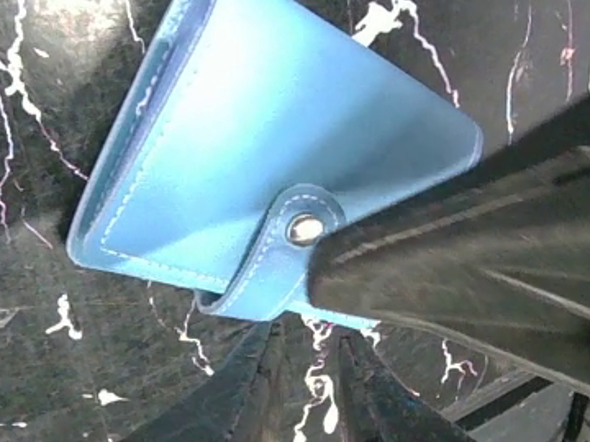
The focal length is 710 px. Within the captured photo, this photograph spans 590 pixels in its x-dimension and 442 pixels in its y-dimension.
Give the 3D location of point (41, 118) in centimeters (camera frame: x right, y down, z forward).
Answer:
(-5.6, -2.3, 16.0)

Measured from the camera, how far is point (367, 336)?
264 millimetres

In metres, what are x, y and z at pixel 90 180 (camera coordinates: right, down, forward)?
(-0.047, -0.009, 0.168)

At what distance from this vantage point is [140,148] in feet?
0.51

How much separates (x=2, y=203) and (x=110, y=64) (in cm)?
4.0

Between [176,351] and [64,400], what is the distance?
3.5 centimetres

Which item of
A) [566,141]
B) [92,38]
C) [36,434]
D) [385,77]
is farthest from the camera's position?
[36,434]

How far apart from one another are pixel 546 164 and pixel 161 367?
0.13 metres

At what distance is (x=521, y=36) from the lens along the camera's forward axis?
0.742ft

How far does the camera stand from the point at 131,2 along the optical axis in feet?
0.52

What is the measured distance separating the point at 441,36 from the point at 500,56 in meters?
0.03

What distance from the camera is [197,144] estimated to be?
0.527ft

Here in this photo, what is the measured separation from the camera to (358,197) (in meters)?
0.19

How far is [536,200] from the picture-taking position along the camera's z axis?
13.2 cm

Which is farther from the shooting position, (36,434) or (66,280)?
(36,434)

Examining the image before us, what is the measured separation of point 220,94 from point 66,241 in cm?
5.6

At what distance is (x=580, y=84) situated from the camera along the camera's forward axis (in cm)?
25.4

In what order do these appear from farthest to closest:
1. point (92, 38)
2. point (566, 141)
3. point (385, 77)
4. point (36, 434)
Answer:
point (36, 434), point (385, 77), point (92, 38), point (566, 141)

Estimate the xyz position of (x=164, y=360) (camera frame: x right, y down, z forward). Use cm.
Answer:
(-3.9, 4.3, 21.6)

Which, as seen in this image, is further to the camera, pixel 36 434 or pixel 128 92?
pixel 36 434

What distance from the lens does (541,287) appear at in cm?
14.3

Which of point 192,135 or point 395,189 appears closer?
point 192,135

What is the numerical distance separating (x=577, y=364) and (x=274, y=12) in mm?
105
